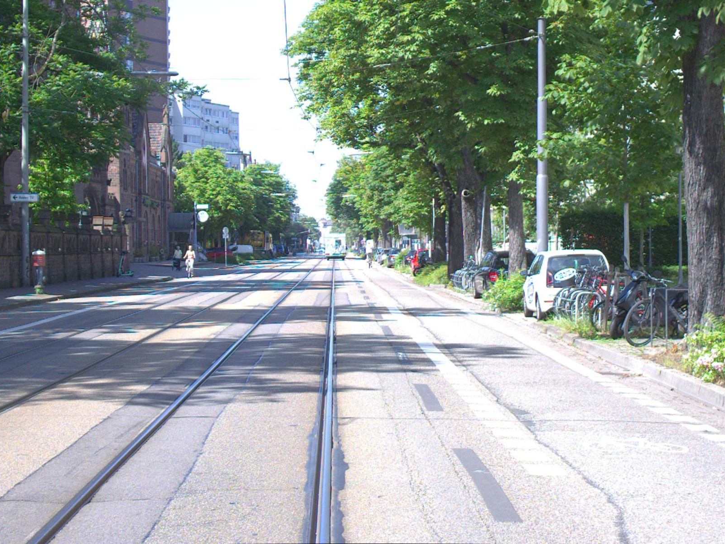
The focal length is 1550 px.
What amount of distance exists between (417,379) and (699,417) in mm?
4099

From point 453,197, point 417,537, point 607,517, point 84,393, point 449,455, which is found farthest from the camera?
point 453,197

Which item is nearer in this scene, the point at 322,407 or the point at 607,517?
the point at 607,517

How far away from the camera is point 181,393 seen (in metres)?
16.3

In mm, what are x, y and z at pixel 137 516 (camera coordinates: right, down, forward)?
(-1297, 1401, 8962)

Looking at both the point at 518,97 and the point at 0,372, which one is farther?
the point at 518,97

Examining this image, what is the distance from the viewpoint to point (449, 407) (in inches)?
585

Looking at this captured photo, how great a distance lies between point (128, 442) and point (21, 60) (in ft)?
170

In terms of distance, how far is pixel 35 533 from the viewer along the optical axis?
8291mm

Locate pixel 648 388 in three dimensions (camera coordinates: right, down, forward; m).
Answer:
(3.26, 1.32, 17.71)

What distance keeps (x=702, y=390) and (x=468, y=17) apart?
2202 cm

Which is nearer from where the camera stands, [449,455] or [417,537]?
[417,537]

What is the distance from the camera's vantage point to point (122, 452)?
11768 mm

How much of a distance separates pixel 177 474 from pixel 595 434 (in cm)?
398

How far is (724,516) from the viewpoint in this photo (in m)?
9.12

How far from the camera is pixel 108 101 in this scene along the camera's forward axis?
61020 mm

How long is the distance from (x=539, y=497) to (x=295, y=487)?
1.53 m

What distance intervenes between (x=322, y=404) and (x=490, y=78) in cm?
2688

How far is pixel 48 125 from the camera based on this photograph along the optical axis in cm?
5825

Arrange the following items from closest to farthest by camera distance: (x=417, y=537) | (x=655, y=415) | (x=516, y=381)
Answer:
1. (x=417, y=537)
2. (x=655, y=415)
3. (x=516, y=381)

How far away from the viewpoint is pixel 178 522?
8567 mm

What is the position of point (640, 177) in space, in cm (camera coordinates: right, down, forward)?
(457, -154, 2555)

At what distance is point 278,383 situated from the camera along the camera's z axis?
1733 centimetres
